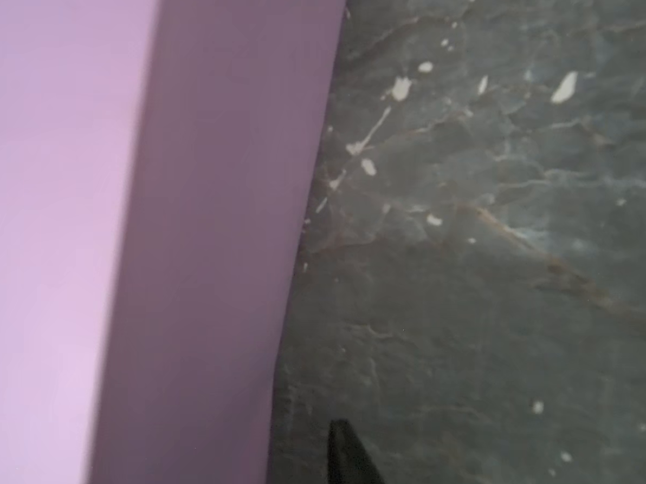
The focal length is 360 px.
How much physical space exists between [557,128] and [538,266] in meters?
0.031

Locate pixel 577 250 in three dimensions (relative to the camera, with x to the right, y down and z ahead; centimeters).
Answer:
(5.9, 0.2, 9.4)

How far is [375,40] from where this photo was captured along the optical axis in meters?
0.097

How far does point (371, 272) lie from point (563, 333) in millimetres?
46

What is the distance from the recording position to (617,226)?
92 millimetres

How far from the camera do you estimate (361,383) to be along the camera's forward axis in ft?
0.335

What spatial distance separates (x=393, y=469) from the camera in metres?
0.102

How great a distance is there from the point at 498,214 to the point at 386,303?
3.5cm

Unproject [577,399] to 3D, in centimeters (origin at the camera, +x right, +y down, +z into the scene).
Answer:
(5.9, 3.5, 9.5)

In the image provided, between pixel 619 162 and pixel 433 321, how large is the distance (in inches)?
2.13

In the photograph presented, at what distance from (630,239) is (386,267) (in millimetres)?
54

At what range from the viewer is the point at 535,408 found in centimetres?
9.7

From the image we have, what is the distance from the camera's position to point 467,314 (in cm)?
9.8

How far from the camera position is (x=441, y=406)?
0.326ft

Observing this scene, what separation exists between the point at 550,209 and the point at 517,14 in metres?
0.045

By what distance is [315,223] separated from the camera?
101 mm

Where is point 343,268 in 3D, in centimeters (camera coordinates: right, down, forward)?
(0.5, 0.7, 10.1)

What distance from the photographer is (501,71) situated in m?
0.094
